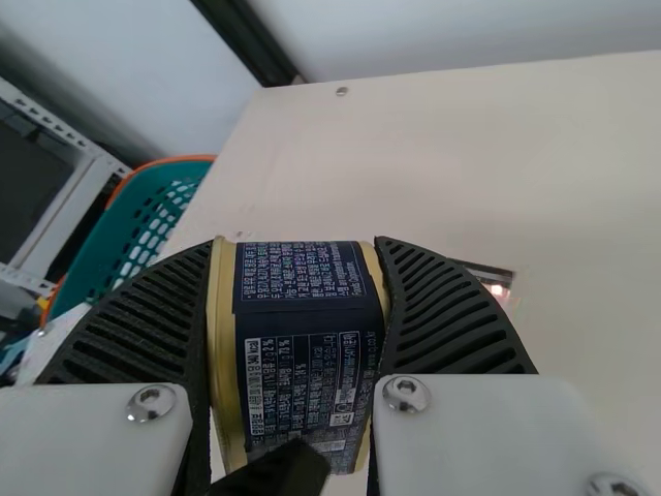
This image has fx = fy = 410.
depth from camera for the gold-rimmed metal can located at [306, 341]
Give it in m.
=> 0.094m
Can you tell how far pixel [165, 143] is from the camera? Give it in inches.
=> 43.9in
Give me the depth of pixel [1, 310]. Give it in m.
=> 1.251m
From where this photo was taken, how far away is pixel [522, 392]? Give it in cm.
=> 6.2cm
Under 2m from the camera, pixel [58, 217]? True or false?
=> true
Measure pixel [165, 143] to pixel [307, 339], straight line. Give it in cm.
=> 115.8cm
